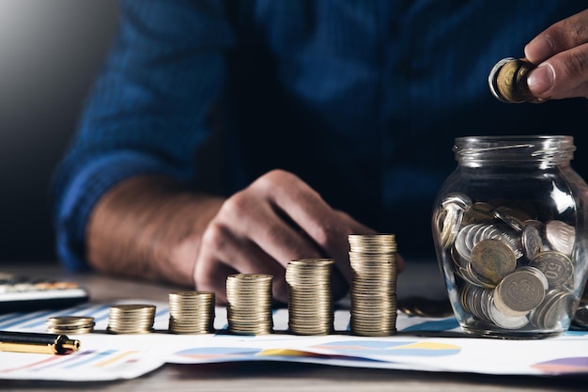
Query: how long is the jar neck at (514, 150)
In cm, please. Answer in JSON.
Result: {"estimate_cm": 6.0}
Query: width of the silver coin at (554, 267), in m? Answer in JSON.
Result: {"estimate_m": 0.020}
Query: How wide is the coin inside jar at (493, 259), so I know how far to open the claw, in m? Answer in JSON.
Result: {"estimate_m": 0.022}
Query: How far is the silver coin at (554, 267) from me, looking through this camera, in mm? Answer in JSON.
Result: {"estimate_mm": 572}
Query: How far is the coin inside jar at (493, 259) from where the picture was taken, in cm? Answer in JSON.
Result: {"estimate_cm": 56.9}
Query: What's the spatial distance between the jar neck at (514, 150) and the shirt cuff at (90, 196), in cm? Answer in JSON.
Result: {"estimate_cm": 51.3}
